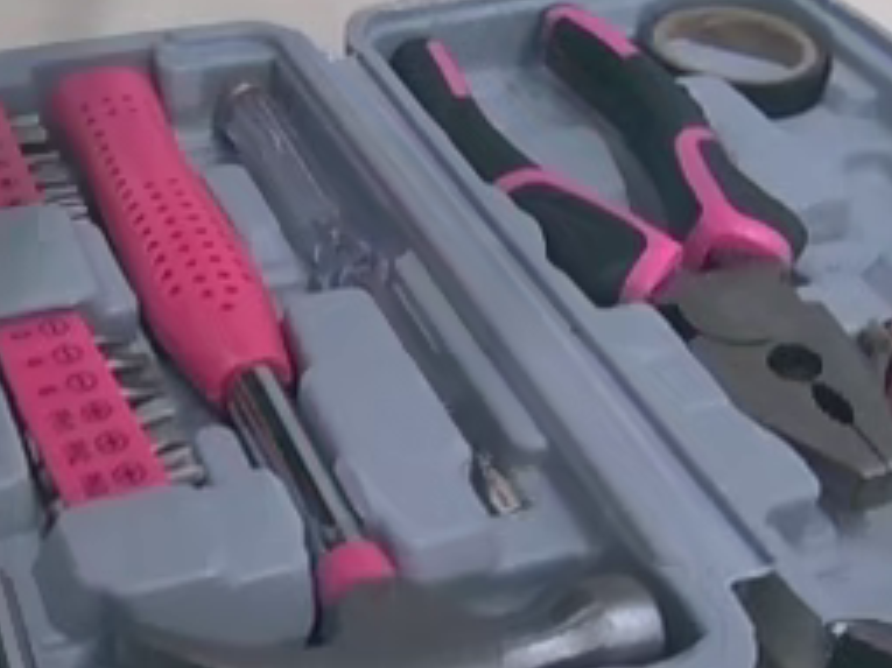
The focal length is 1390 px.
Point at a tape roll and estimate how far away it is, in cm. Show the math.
Pixel: (739, 47)
Endpoints: (667, 15), (823, 87)
Apparent span = sqrt((823 - 667)^2 + (87 - 15)^2) = 172 px
Actual span: about 4.1 cm
Depth = focal length * actual span / apparent span = 1390 * 4.1 / 172 = 33.1 cm
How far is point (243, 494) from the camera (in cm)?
20.6
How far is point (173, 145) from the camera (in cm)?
27.5
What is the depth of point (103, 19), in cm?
34.3
